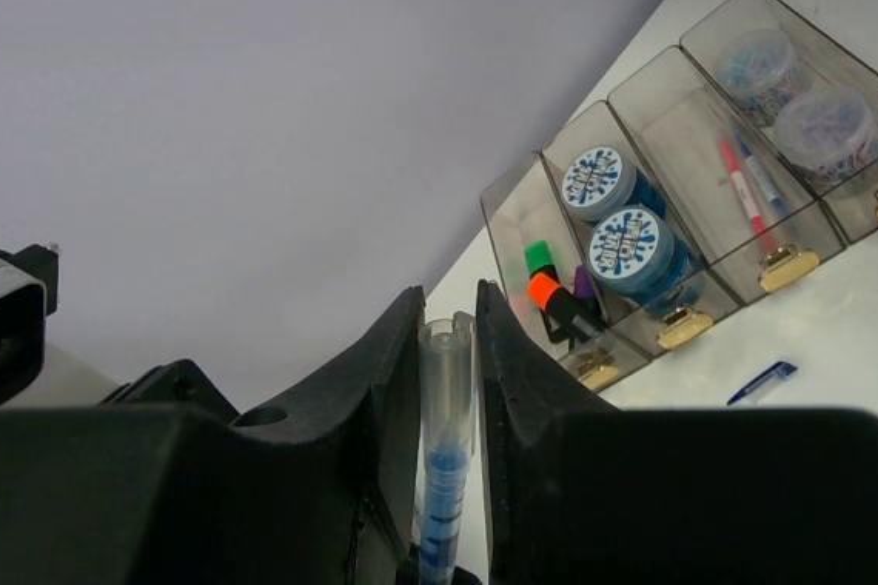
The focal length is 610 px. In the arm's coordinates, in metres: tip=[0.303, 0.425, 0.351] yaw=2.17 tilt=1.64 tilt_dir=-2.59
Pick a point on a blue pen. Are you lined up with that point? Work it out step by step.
Blue pen: pixel (783, 370)
Where the gripper would land if lowered vertically: (848, 574)
Error right in the picture ≈ 0.010 m (as if seen from straight overhead; perspective puts the point's pixel left of the landing spot)
Error up in the picture ≈ 0.116 m
Picture right, in the arm's axes = (cos(yaw), sin(yaw)) = (cos(2.17), sin(2.17)) = (-0.564, 0.826)
Picture up, in the arm's axes = (-sin(yaw), cos(yaw)) = (-0.826, -0.564)
Move = error right × picture right + error up × picture up = 0.010 × (-0.564, 0.826) + 0.116 × (-0.826, -0.564) = (-0.101, -0.057) m
New position = tip + move = (0.303, 0.425) + (-0.101, -0.057) = (0.202, 0.368) m
Distance to move = √((-0.101)² + (-0.057)²) = 0.116 m
Lined up (within 0.02 m)? 0.116 ≥ 0.02, so no
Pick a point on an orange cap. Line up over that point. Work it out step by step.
Orange cap: pixel (542, 285)
Where the gripper would land if lowered vertically: (848, 574)
Error right in the picture ≈ -0.145 m
Error up in the picture ≈ 0.244 m
Picture right, in the arm's axes = (cos(yaw), sin(yaw)) = (cos(2.17), sin(2.17)) = (-0.564, 0.826)
Picture up, in the arm's axes = (-sin(yaw), cos(yaw)) = (-0.826, -0.564)
Move = error right × picture right + error up × picture up = -0.145 × (-0.564, 0.826) + 0.244 × (-0.826, -0.564) = (-0.120, -0.257) m
New position = tip + move = (0.303, 0.425) + (-0.120, -0.257) = (0.183, 0.168) m
Distance to move = √((-0.120)² + (-0.257)²) = 0.284 m
Lined up before moving (within 0.02 m)? 0.284 ≥ 0.02, so no
